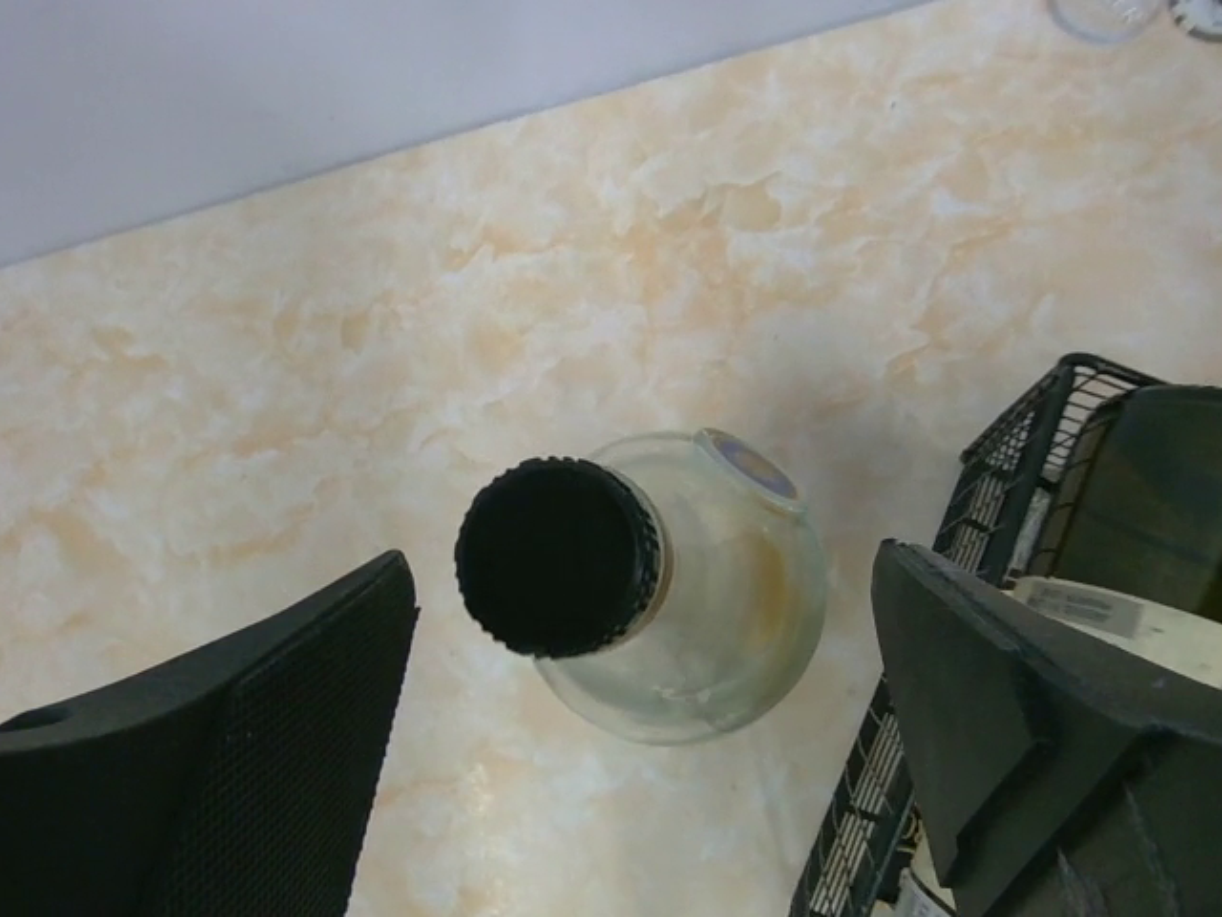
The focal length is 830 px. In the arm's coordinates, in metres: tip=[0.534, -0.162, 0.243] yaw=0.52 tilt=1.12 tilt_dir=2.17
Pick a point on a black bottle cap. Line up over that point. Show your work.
Black bottle cap: at (558, 553)
Going straight down, the gripper lands at: (653, 565)
Offset right in the image ≈ -0.007 m
Offset up in the image ≈ -0.003 m
Image right, in the arm's axes = (cos(yaw), sin(yaw)) = (cos(0.52), sin(0.52)) = (0.868, 0.497)
Image up, in the arm's axes = (-sin(yaw), cos(yaw)) = (-0.497, 0.868)
Move = offset right × image right + offset up × image up = -0.007 × (0.868, 0.497) + (-0.003) × (-0.497, 0.868) = (-0.005, -0.006) m
Target = tip + move = (0.534, -0.162) + (-0.005, -0.006) = (0.529, -0.168) m
Length of the move = √((-0.005)² + (-0.006)²) = 0.008 m
Lined up to begin with (within 0.02 m)? 0.008 < 0.02, so yes
